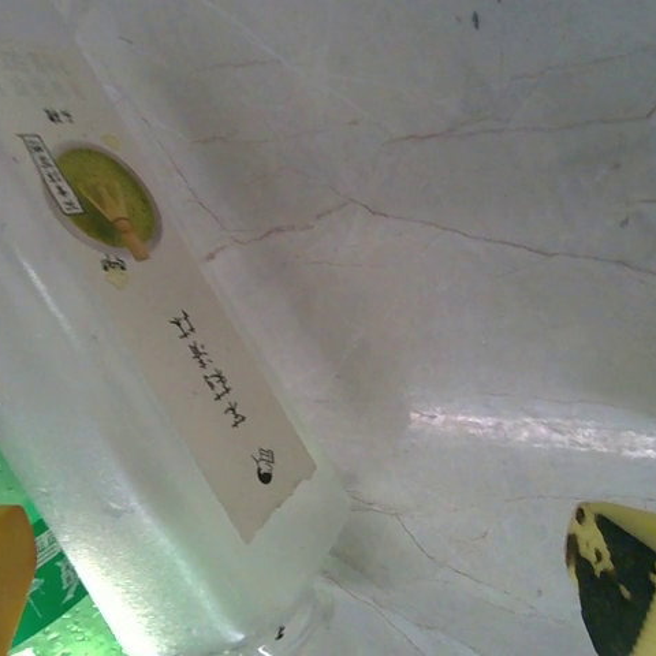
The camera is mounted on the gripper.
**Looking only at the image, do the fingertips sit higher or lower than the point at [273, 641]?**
higher

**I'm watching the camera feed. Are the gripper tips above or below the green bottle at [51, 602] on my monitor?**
above

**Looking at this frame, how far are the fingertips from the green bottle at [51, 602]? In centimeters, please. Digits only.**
12.8

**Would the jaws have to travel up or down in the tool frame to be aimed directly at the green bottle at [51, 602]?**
down

